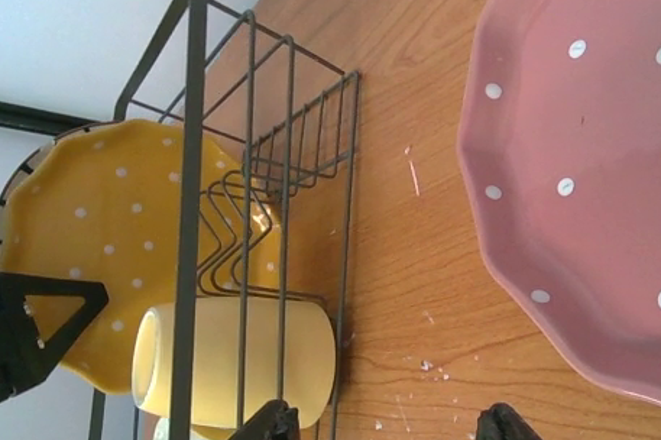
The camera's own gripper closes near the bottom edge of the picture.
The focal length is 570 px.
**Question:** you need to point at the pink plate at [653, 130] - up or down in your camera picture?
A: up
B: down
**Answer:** A: up

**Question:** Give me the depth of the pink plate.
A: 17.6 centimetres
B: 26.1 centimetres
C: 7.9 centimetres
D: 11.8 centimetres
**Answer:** A: 17.6 centimetres

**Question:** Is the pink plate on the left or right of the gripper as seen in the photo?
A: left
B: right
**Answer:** B: right

